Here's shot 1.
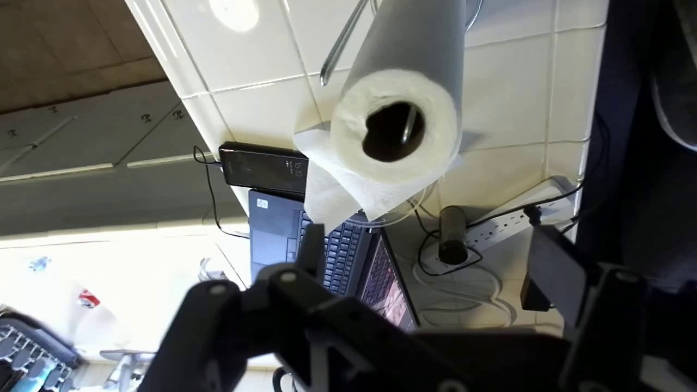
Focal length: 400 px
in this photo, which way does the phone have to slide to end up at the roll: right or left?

Right.

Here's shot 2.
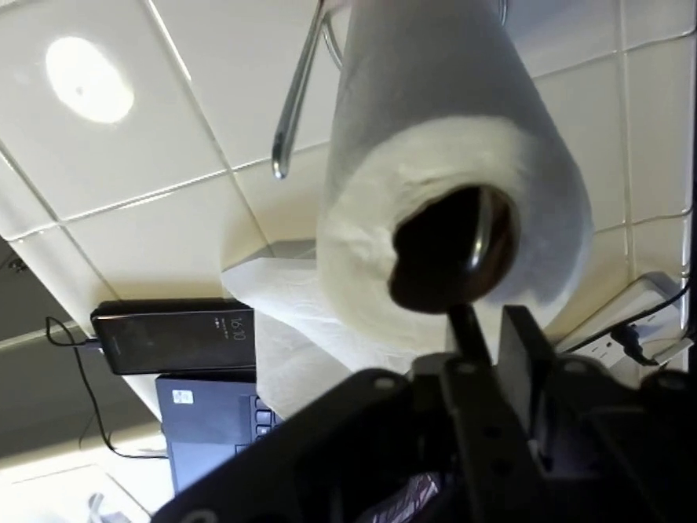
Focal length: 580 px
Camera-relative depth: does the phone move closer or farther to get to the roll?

Closer.

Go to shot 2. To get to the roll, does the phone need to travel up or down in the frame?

Up.

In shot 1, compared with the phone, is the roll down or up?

Up.

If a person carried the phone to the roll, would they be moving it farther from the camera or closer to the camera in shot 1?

Closer.

